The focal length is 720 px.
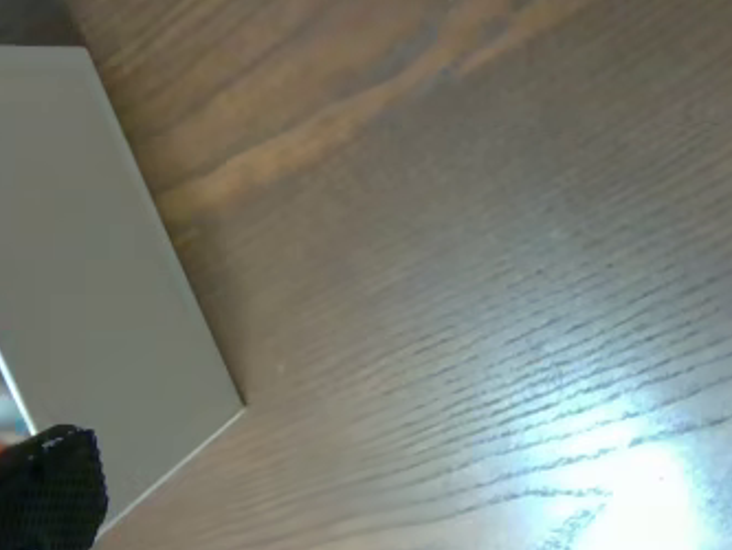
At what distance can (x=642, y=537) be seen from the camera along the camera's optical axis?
0.293 m

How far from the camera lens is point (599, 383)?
282 mm

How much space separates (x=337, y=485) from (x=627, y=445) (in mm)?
137

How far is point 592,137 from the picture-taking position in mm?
256

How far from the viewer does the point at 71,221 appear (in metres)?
0.296

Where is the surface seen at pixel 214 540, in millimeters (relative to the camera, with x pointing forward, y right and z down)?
(387, -77, 137)

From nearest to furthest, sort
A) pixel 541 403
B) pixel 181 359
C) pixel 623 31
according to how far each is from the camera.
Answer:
pixel 623 31, pixel 541 403, pixel 181 359

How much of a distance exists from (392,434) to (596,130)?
0.161 meters

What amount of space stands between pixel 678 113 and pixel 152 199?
0.233m

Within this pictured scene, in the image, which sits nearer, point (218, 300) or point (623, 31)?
point (623, 31)

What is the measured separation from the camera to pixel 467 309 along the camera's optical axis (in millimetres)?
295

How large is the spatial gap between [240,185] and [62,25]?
11.4 cm

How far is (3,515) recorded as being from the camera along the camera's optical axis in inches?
3.20

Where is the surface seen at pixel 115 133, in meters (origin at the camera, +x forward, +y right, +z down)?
(0.332, -0.113, -0.065)

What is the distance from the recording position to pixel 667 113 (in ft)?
0.799

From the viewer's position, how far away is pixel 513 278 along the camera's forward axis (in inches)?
11.15

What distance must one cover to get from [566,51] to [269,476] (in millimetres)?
242

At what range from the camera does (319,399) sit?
1.104 ft

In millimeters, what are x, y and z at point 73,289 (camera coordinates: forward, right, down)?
(287, -112, 5)

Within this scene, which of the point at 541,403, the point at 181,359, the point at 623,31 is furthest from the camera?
the point at 181,359

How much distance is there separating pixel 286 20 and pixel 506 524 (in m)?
0.235

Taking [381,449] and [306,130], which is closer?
[306,130]
